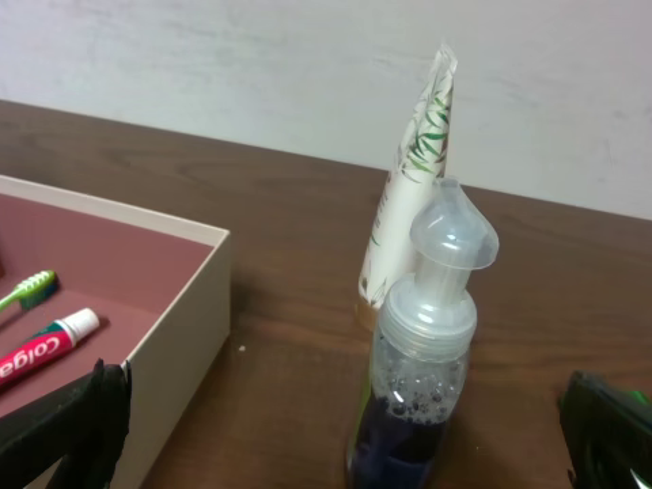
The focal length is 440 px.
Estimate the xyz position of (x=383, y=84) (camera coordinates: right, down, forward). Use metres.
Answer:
(0.070, -0.191, 0.524)

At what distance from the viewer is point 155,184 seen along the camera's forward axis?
0.495 meters

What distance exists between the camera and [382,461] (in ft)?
0.652

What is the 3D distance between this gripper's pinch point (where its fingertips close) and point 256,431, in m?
0.195

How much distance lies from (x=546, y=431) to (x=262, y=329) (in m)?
0.210

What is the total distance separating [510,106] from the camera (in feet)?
1.677

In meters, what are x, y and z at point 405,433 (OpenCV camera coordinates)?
(0.034, 0.080, 0.184)

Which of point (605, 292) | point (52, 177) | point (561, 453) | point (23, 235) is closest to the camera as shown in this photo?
point (561, 453)

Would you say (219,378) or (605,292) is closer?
(219,378)

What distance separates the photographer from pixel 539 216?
1.770 ft

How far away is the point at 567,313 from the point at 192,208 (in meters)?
0.379

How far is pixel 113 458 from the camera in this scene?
9.4cm

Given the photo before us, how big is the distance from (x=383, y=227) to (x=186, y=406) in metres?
0.169

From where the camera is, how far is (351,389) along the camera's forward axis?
0.986 ft

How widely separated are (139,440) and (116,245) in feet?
0.449

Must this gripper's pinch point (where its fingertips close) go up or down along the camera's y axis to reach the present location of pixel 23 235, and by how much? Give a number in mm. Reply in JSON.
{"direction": "up", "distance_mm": 41}

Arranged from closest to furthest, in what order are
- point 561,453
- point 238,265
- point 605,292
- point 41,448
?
point 41,448 → point 561,453 → point 238,265 → point 605,292

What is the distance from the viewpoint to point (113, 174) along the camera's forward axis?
1.643 feet

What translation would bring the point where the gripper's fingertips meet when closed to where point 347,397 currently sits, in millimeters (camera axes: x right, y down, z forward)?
(11, 67, 199)

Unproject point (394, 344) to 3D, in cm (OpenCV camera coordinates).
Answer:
(2.8, 4.0, 17.8)

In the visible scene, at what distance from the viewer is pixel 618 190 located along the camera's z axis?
544mm

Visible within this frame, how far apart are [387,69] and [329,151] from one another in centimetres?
12.8

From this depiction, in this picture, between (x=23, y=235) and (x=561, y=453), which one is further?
(x=23, y=235)

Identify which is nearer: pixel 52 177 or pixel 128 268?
pixel 128 268

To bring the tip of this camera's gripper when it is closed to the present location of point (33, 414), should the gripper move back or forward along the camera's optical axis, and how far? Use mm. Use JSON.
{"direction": "back", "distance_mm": 21}

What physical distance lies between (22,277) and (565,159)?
1.897ft

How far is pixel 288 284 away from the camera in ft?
1.252
